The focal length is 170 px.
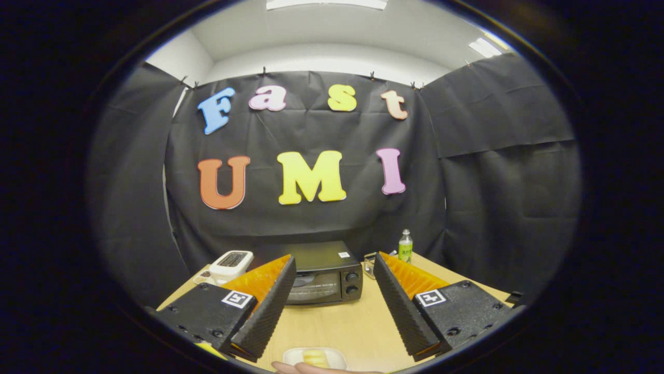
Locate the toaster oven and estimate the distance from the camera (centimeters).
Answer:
(324, 280), 40.1 centimeters

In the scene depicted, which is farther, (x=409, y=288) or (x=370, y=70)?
(x=370, y=70)

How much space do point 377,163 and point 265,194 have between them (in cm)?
61.8

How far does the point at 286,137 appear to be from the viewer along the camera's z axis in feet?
2.79

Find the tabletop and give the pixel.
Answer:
(337, 324)

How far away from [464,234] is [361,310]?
0.85 m

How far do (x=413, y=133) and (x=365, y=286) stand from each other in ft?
3.43

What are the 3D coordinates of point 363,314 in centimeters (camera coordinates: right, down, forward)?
(8.2, 41.2, 37.8)

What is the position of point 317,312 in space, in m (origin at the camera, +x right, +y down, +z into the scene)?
(-0.057, 0.417, 0.394)

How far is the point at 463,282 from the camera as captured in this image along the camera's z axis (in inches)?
2.59

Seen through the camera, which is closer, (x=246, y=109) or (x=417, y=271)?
(x=417, y=271)

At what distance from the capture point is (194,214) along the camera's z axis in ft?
2.16

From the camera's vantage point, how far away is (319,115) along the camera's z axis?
90.1cm

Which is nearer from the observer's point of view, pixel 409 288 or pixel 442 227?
pixel 409 288

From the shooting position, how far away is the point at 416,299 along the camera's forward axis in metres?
0.06

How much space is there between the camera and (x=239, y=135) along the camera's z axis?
78.1 centimetres

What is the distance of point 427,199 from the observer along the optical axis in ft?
3.16

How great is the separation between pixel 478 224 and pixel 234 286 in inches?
44.43

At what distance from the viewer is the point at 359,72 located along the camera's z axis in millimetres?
1000
